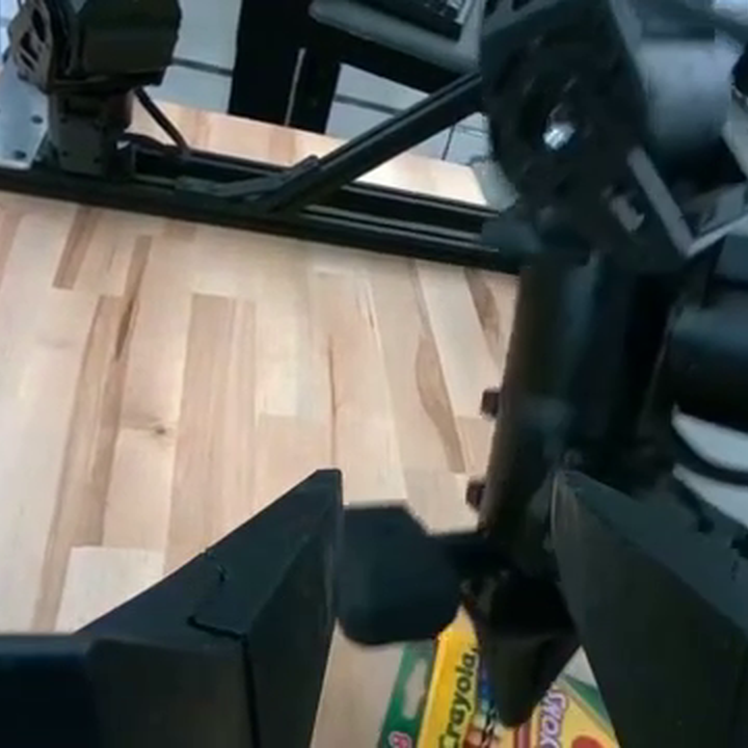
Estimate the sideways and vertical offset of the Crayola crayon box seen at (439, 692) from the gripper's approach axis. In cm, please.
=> right: 1.3 centimetres, down: 19.1 centimetres
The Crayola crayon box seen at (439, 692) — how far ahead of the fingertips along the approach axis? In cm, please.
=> 15.0 centimetres
